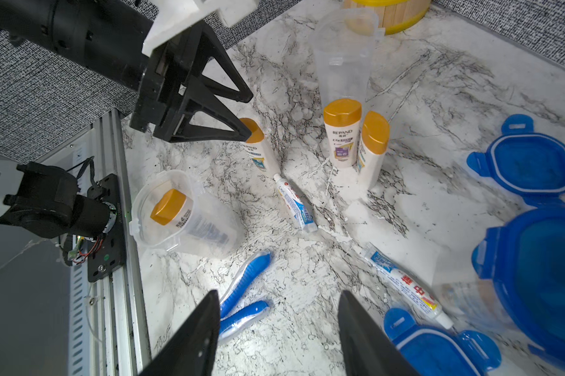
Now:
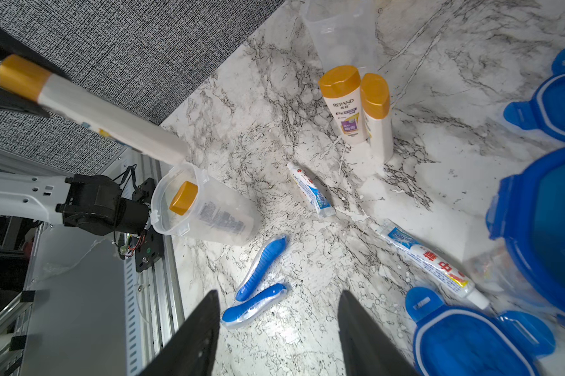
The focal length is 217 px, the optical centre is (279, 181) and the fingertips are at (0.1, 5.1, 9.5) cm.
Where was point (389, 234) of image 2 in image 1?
[371, 257]
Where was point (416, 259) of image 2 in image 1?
[394, 282]
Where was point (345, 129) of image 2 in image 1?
[337, 154]
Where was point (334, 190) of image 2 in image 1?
[321, 210]
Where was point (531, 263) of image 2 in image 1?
[515, 304]
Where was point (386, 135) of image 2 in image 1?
[377, 167]
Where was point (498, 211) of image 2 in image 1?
[487, 255]
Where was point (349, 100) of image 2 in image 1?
[348, 130]
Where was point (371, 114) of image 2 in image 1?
[370, 148]
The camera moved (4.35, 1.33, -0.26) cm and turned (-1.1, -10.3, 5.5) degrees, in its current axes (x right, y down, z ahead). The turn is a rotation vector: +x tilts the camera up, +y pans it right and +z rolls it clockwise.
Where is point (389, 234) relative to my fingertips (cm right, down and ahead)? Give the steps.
In image 1: (371, 257)
Lens distortion: small
Corrected for the turn = (371, 257) rotated by (1.1, 10.3, -5.5) degrees = (428, 248)
Shift in x = 428 - 389 = 39 px
Pixels from centre = 428 - 279 = 149 px
Depth = (focal length * move right - pixels from centre * move ahead) / shift = (217 * 4.35 - 149 * (-0.26)) / 39 = (943.95 - (-38.74)) / 39 = 982.69 / 39 = 25.2 cm
Right of the camera ≈ 12.8 cm
Down from the camera ≈ 5.8 cm
Offset = (right, down, depth) - fingertips = (12.8, 5.8, 25.2) - (0.1, 5.1, 9.5) = (12.7, 0.7, 15.7) cm
Is that point where the fingertips would close? no
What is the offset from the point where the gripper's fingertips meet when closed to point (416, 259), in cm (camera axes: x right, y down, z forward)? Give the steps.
In image 1: (394, 282)
Lens distortion: small
Corrected for the turn = (394, 282) rotated by (1.1, 10.3, -5.5) degrees = (459, 275)
Shift in x = 459 - 416 = 43 px
Pixels from centre = 459 - 279 = 180 px
Depth = (focal length * move right - pixels from centre * move ahead) / shift = (217 * 4.35 - 180 * (-0.26)) / 43 = (943.95 - (-46.8)) / 43 = 990.75 / 43 = 23.0 cm
Right of the camera ≈ 14.5 cm
Down from the camera ≈ 7.8 cm
Offset = (right, down, depth) - fingertips = (14.5, 7.8, 23.0) - (0.1, 5.1, 9.5) = (14.4, 2.7, 13.5) cm
Is that point where the fingertips would close? no
